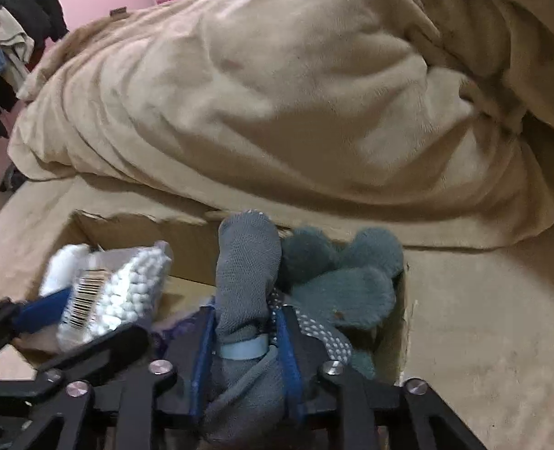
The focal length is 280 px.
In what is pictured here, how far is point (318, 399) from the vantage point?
0.068 m

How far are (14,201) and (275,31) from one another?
641 mm

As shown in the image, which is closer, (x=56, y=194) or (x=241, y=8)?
(x=241, y=8)

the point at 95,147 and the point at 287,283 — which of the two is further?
the point at 95,147

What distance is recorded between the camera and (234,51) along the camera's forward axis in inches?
6.96

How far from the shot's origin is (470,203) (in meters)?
0.193

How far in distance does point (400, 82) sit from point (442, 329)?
16.7 cm

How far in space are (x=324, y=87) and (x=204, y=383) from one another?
0.540ft

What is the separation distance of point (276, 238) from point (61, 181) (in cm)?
48.9

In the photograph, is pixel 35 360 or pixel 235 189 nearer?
pixel 35 360

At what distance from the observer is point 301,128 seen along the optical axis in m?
0.178

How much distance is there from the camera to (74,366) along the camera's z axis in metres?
0.076

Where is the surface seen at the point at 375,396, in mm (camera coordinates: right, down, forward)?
(30, 50, 68)

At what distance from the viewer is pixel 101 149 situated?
0.944 ft

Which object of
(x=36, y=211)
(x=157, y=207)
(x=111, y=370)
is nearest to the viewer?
(x=111, y=370)

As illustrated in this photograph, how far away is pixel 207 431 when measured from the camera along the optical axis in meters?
0.080

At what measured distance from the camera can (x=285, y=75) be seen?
16.0 cm

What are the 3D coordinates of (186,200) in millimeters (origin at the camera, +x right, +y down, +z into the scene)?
(-96, -27, 287)

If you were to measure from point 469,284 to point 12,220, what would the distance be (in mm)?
686

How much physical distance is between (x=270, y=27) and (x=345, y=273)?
6.45 inches

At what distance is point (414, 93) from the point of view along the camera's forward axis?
0.501ft

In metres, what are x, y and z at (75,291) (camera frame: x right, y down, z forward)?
(-0.122, 0.040, 0.136)

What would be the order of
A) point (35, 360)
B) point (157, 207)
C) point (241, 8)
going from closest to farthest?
point (35, 360) → point (241, 8) → point (157, 207)
